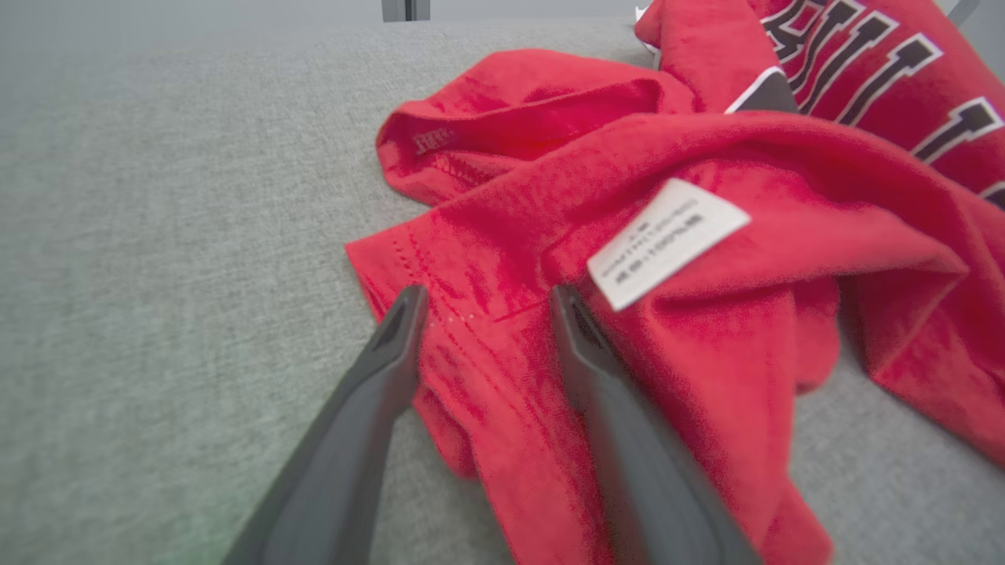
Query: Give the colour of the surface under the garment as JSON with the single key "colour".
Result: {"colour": "grey"}
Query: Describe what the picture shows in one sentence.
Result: Two dark gripper fingers reach over a crumpled red garment with a white tag and black-and-white lettering, lying on a grey fabric surface.
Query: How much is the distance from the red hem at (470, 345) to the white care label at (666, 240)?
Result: Measured point to point, the red hem at (470, 345) and the white care label at (666, 240) are 5.1cm apart.
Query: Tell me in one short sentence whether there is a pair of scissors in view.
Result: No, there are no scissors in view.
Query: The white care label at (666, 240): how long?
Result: The longest side of the white care label at (666, 240) is approximately 3.0cm.
